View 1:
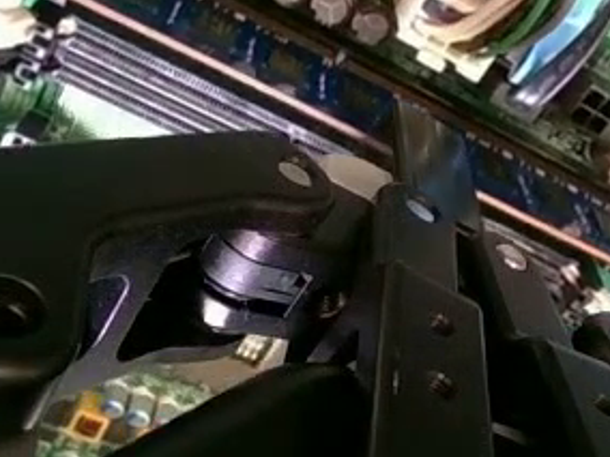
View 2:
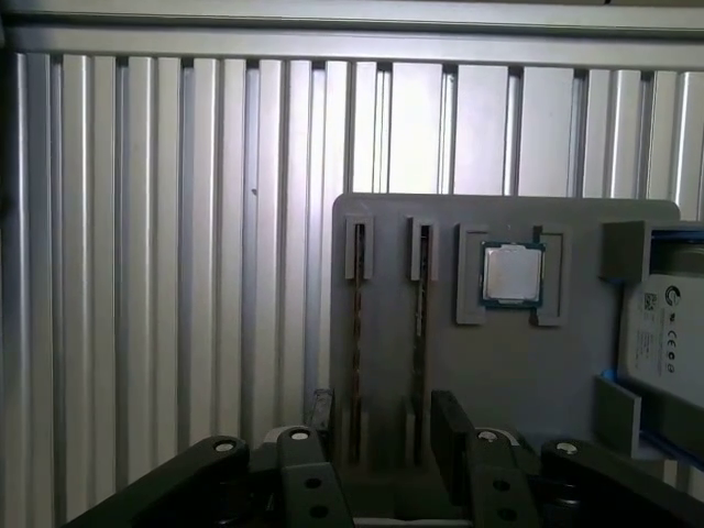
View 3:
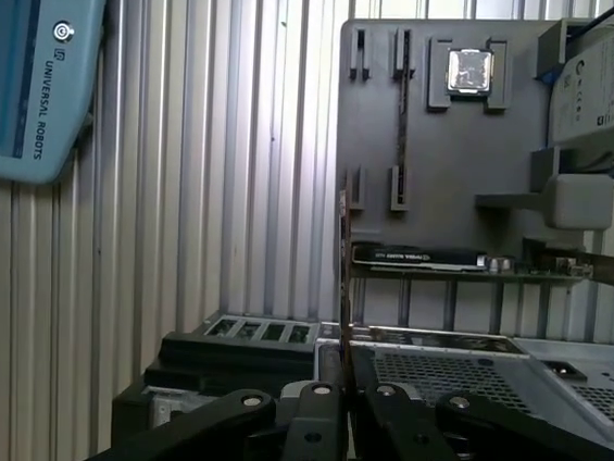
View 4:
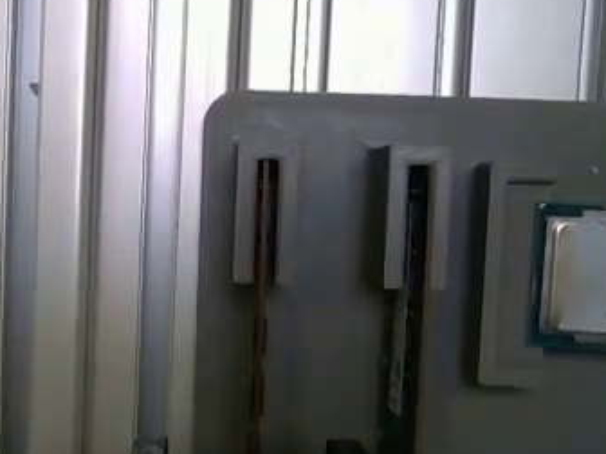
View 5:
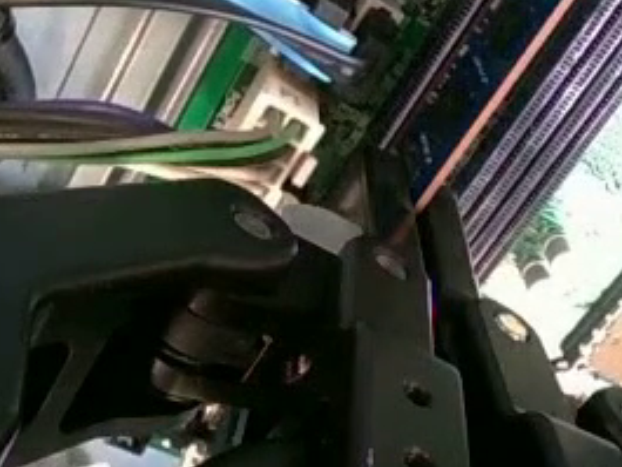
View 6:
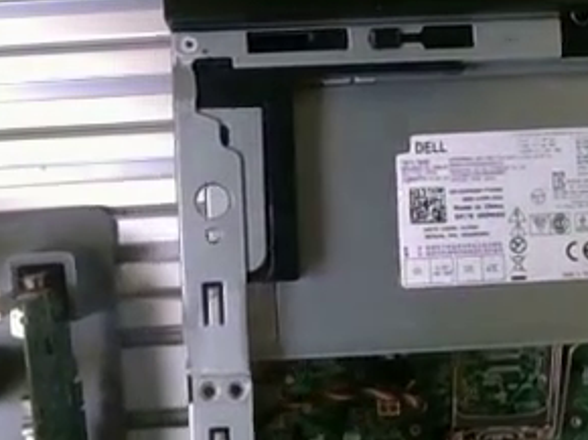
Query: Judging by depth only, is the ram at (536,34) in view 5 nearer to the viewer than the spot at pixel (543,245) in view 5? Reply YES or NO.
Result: YES
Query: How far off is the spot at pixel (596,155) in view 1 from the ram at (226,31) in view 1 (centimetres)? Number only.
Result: 8.8
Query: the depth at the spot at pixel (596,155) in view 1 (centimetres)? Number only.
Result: 18.8
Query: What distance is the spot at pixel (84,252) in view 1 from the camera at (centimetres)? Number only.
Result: 8.2
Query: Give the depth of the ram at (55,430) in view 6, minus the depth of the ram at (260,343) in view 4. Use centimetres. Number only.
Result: 12.0
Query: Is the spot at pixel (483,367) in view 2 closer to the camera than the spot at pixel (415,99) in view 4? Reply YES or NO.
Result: NO
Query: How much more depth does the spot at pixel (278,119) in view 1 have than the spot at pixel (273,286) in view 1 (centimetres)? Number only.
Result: 5.8
